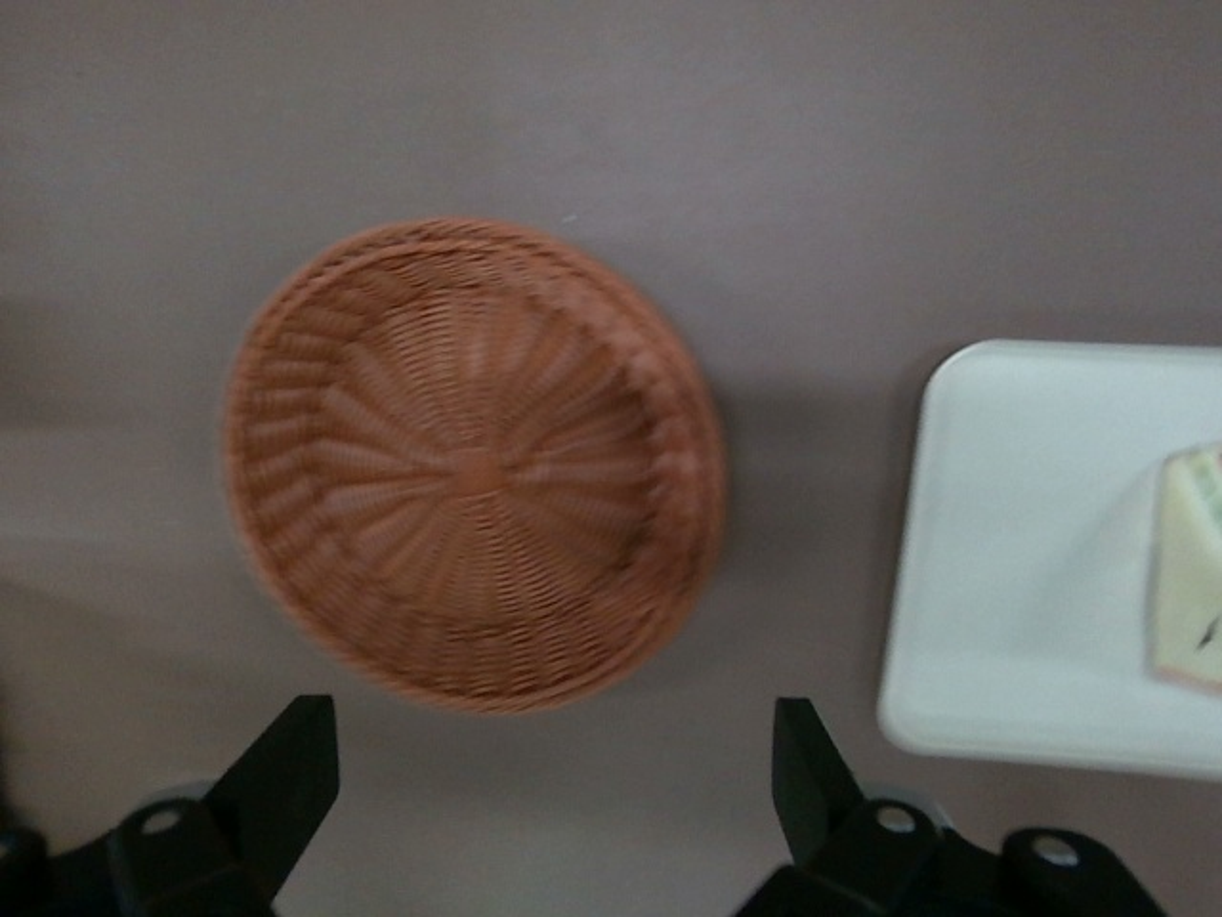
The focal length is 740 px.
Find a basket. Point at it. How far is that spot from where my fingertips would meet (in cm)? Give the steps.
Where the fingertips would meet: pixel (561, 705), depth ≈ 16.3 cm
Basket: pixel (478, 469), depth ≈ 45.9 cm
Ahead = object depth - fingertip depth = 45.9 - 16.3 = 29.6 cm
Right of the fingertips ≈ -7.3 cm
Down from the fingertips ≈ -5.2 cm
Total distance = √(ahead² + right² + down²) = √(29.6² + (-7.3)² + (-5.2)²) = 30.9 cm
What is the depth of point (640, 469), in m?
0.447
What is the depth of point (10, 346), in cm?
48.8
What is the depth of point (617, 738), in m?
0.518
